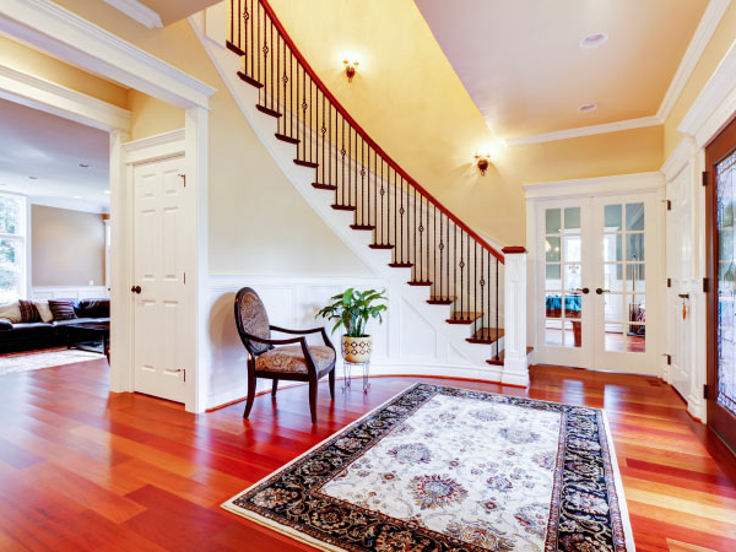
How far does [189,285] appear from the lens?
323 cm

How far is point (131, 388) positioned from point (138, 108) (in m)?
2.60

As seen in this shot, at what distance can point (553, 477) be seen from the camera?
214 cm

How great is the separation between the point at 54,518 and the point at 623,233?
209 inches

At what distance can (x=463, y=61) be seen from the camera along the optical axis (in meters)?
3.33

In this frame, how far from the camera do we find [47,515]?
1.85 m

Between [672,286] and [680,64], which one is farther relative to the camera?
[672,286]

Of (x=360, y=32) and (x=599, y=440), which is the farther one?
(x=360, y=32)

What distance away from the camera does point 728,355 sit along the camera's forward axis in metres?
2.66

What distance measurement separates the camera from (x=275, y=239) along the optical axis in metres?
3.81

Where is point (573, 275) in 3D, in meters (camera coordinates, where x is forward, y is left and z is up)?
(4.77, -2.46, 0.01)

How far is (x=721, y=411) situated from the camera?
8.74ft

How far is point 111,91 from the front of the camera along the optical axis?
3.64 m

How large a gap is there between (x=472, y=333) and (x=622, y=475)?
2.24 metres

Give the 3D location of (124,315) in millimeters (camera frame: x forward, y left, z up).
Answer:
(3750, 2261, -370)

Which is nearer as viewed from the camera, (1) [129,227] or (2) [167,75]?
(2) [167,75]

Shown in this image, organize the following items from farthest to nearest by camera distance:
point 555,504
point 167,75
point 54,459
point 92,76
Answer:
point 92,76, point 167,75, point 54,459, point 555,504

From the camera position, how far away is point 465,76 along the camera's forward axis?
11.7 ft

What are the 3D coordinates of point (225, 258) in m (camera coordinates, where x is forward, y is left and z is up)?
(3.41, 1.21, 0.15)

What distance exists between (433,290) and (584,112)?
8.55 feet

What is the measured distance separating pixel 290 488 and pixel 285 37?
417 centimetres

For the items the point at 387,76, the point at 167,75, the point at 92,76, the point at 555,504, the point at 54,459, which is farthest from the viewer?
the point at 387,76

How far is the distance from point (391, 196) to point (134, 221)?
123 inches
